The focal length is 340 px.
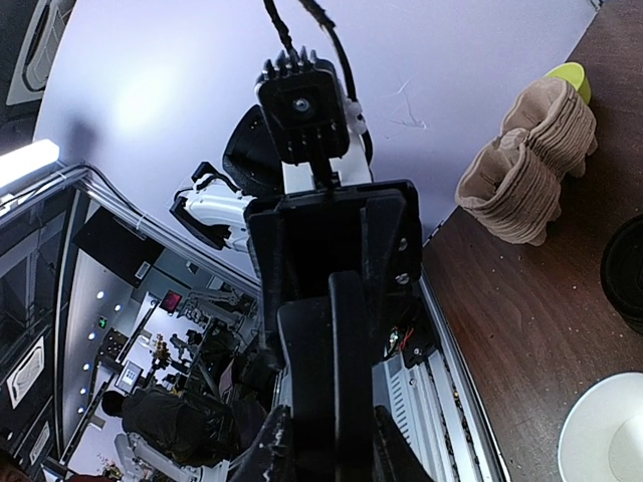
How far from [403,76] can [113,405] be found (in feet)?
9.286

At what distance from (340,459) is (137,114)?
73.5cm

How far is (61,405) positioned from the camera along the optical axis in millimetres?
3553

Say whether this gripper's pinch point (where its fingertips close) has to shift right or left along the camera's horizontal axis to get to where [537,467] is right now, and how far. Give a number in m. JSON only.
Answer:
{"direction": "right", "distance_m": 0.197}

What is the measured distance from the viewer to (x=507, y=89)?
0.576 metres

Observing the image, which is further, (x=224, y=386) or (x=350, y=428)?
(x=224, y=386)

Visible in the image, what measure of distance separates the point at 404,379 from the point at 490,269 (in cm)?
20.9

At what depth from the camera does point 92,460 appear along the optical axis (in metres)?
2.174

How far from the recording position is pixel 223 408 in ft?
9.491

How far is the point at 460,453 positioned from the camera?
31.5 centimetres

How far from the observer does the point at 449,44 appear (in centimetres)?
54.6

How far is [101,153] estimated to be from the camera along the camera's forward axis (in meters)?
0.643

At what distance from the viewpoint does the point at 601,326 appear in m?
0.251

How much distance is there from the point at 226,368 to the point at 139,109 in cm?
327.6

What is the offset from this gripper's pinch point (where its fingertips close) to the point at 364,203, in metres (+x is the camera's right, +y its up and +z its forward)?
(0.018, 0.072, 0.080)

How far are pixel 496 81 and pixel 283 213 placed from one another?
0.611 metres

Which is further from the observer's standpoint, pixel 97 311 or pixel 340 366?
pixel 97 311

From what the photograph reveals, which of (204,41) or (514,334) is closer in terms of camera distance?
(514,334)

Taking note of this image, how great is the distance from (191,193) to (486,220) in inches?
15.16

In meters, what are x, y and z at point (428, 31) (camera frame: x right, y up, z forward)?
(0.191, 0.386, 0.537)

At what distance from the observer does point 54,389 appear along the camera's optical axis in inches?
138.95

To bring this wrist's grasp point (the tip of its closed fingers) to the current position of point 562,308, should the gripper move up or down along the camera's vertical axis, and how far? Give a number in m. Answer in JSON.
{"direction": "down", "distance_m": 0.023}

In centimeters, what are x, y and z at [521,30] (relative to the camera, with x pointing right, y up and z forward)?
(39.2, 41.6, 51.7)

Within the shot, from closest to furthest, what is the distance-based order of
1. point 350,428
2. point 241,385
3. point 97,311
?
point 350,428, point 241,385, point 97,311

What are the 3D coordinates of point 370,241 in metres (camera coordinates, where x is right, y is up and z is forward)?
(0.019, -0.001, 0.149)

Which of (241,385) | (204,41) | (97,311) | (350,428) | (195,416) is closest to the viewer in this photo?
(350,428)

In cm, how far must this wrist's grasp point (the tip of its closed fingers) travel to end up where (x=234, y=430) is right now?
327.4
